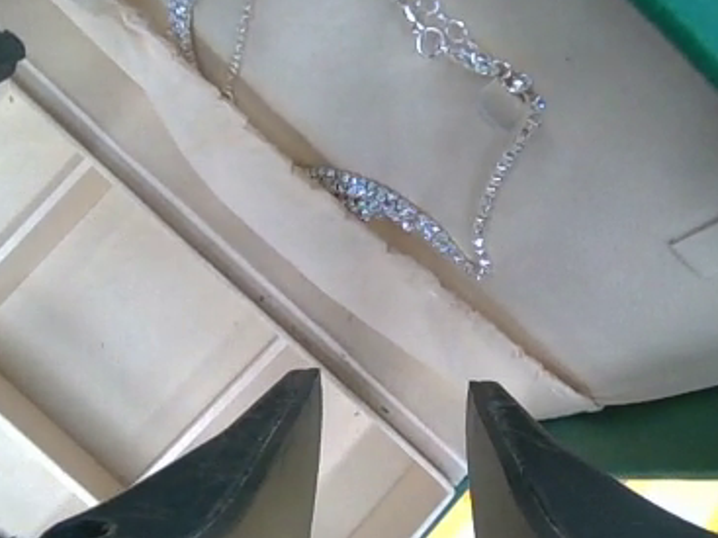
Guess how far the spot at pixel (212, 231) is from the lens.
a. 22.7 cm
b. 95.9 cm
c. 46.6 cm
d. 11.0 cm
Answer: a
depth check: the spot at pixel (263, 22) vs the spot at pixel (540, 349), which is farther
a. the spot at pixel (263, 22)
b. the spot at pixel (540, 349)
Answer: b
If you measured from the camera, would the spot at pixel (409, 259) or the spot at pixel (392, 419) be closer?
a. the spot at pixel (409, 259)
b. the spot at pixel (392, 419)
Answer: a
Distance to the spot at pixel (280, 243) exceeds distance to the spot at pixel (672, 454) by how much?
a. 6.3 cm
b. 4.0 cm
Answer: a
Please give distance of the spot at pixel (212, 231) from the spot at pixel (263, 22).
a. 3.9 cm
b. 8.0 cm
Answer: b
Distance of the spot at pixel (672, 454) relative to the spot at pixel (280, 243)?
a. 17.1 cm
b. 7.9 cm
c. 11.6 cm
Answer: c
